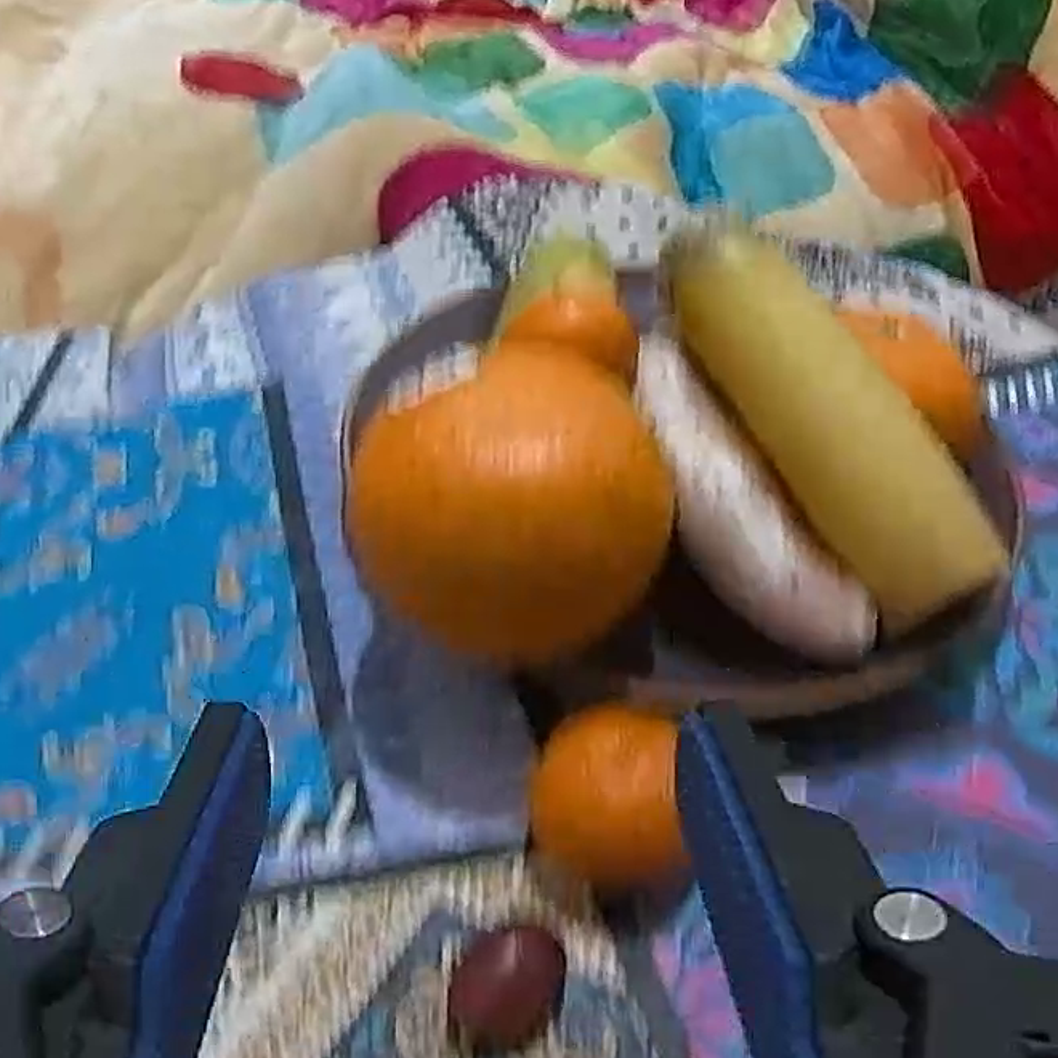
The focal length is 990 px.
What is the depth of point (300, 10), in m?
0.75
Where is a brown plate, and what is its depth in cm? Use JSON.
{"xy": [808, 677], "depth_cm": 20.9}
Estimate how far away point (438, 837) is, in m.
0.20
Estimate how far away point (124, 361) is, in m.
0.44
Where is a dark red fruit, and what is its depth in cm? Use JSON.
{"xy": [505, 986], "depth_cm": 15.9}
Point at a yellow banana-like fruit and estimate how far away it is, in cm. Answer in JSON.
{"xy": [824, 424], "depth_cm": 21.5}
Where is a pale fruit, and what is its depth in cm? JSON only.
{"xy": [754, 510], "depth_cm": 20.7}
